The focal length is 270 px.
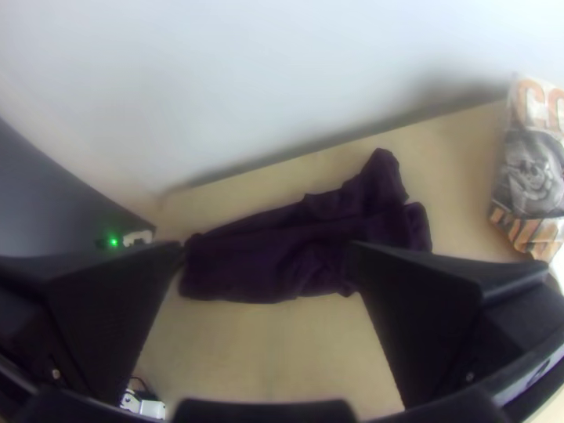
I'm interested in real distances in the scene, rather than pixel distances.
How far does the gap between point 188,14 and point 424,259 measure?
0.613 m

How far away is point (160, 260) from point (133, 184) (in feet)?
4.521

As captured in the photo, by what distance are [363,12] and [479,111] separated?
0.966ft

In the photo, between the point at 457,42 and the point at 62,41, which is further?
the point at 62,41

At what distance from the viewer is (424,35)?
15.86 inches

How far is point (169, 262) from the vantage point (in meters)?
0.096

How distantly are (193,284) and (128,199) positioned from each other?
44.65 inches

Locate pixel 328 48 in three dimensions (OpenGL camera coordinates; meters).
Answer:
(0.104, 0.338, -0.486)

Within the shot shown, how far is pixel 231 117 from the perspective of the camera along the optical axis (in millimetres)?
719

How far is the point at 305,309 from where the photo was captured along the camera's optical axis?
0.443 meters

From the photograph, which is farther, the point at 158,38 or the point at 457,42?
the point at 158,38

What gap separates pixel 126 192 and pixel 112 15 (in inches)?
44.77

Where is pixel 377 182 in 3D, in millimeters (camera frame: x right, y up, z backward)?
(154, 44, -411)

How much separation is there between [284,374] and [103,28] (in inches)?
34.42

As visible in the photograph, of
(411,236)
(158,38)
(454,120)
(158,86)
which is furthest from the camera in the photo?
(158,86)

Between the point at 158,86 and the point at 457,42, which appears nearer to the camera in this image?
the point at 457,42

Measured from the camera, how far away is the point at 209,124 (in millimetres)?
757

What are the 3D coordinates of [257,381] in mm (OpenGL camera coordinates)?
(-39, -312, -417)

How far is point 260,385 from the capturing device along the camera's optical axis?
411mm

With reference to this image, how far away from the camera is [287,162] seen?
647mm

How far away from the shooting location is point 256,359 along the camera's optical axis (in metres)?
0.443

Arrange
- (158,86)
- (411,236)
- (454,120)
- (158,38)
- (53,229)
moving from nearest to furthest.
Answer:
(411,236)
(454,120)
(158,38)
(158,86)
(53,229)

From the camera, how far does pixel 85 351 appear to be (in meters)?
0.047
